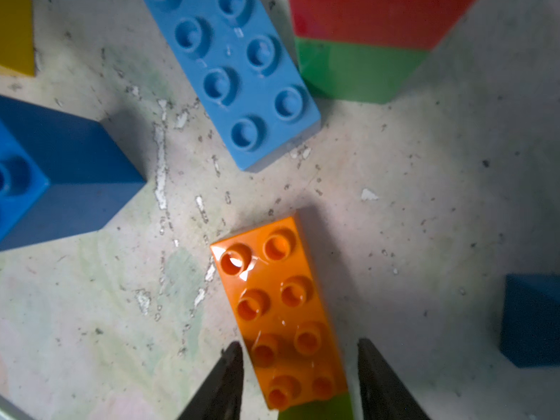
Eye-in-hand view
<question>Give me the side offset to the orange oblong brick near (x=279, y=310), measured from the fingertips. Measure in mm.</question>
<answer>left 6 mm</answer>
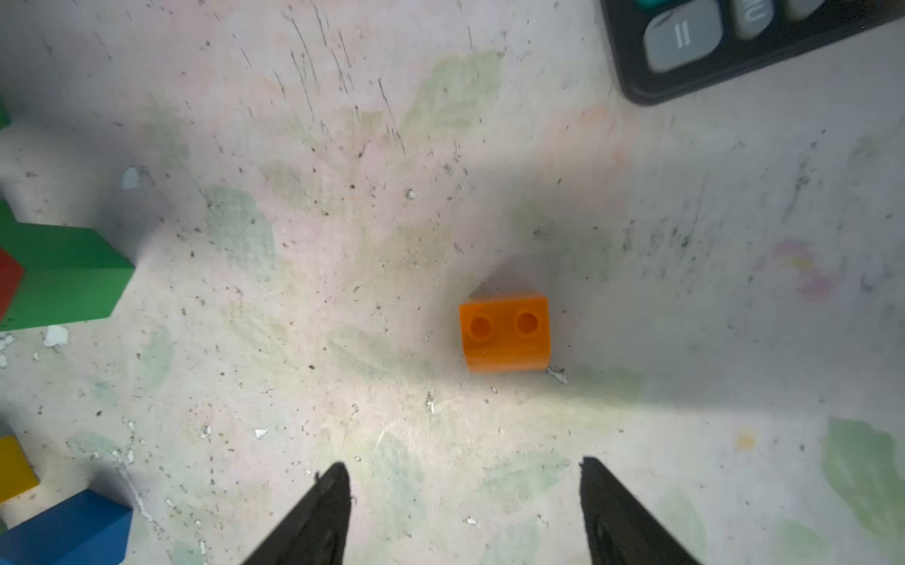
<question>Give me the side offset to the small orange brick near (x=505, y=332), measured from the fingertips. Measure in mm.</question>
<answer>right 16 mm</answer>
